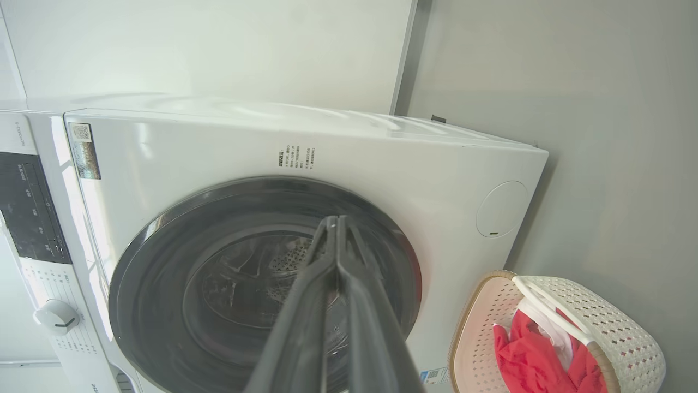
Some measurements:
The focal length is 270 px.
Estimate depth: point 515,158. Give it in cm. Digits only.
46.7
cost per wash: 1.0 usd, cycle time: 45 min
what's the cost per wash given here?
the cost per wash is 1.0 usd.
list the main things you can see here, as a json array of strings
["front-loading washing machine", "laundry basket", "red cloth", "white cloth", "gripper", "control knob", "stickers"]
Estimate depth: point 551,201. Give it in cm. Digits only.
49.8
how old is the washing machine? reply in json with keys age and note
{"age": null, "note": "can't tell the machine's age from a photo"}
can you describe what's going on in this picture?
the view is turned on its side and shows a white front-loading washer with a big dark round door, which is closed. a light woven-look basket with red and white cloth in it sits on the floor next to the machine. the dark jaws of a gripper reach in from the edge of the photo, in front of the door.
What depth does the camera see the basket @ 621,339 at, in cm? Digits only.
32.8
